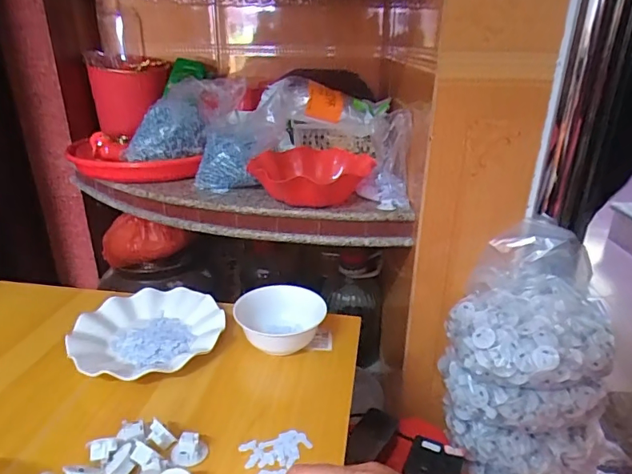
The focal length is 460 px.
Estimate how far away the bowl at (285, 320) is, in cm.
59.4
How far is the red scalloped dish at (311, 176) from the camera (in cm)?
84.8
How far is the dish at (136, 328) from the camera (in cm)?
59.5
